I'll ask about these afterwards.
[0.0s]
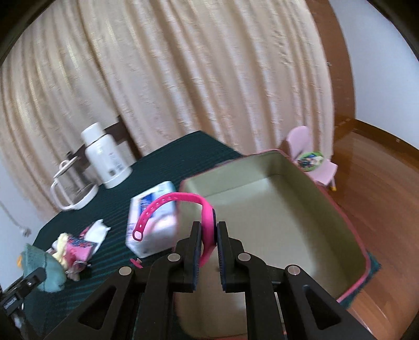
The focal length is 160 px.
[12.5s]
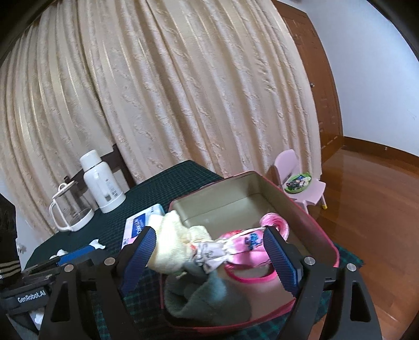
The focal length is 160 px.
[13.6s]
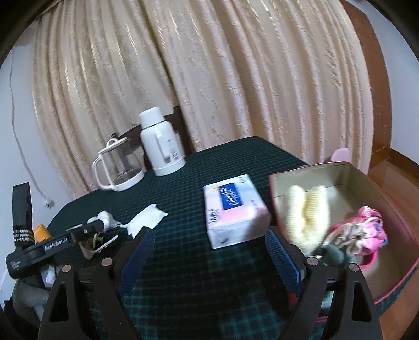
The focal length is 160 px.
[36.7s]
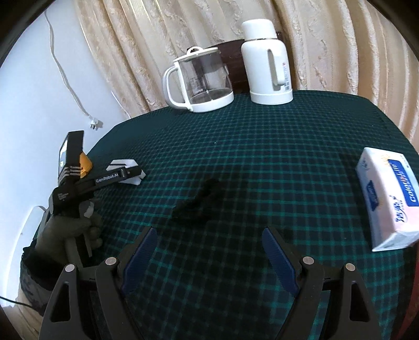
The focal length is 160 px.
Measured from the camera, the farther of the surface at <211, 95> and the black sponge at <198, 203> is the surface at <211, 95>.
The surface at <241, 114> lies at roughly 36.5 centimetres from the camera.
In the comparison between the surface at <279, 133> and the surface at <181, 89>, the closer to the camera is the surface at <279, 133>.
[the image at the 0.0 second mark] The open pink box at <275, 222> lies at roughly 21.9 centimetres from the camera.
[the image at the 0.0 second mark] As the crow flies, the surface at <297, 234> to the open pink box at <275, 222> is 4.0 centimetres.
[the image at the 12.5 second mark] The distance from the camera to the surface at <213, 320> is 11.8 centimetres.
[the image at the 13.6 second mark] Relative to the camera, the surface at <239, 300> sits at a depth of 15.8 centimetres.
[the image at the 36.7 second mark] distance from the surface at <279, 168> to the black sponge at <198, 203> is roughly 12.6 centimetres
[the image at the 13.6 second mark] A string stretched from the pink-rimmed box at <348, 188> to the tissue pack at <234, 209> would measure 24.7 centimetres.
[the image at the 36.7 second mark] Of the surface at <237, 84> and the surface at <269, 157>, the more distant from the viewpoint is the surface at <237, 84>.
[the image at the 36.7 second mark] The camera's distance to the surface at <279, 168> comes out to 21.6 centimetres.
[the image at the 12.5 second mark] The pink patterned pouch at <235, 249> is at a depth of 14.3 centimetres.
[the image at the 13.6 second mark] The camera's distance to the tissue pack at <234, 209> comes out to 23.2 centimetres.
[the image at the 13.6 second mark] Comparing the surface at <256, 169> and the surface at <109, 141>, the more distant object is the surface at <109, 141>.
